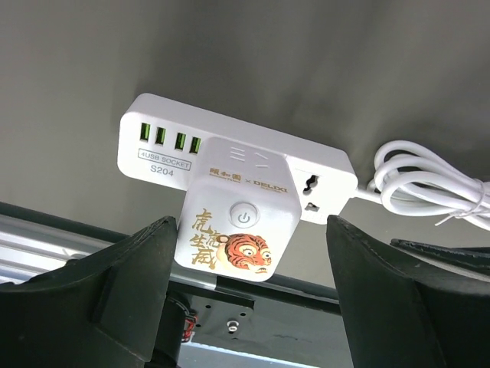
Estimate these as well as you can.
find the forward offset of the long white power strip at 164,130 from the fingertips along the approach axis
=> 6.6 cm
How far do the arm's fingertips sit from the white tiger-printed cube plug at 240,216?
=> 0.7 cm
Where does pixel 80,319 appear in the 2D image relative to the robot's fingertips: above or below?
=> below
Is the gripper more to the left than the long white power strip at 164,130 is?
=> no
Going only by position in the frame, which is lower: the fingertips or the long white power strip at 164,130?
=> the fingertips
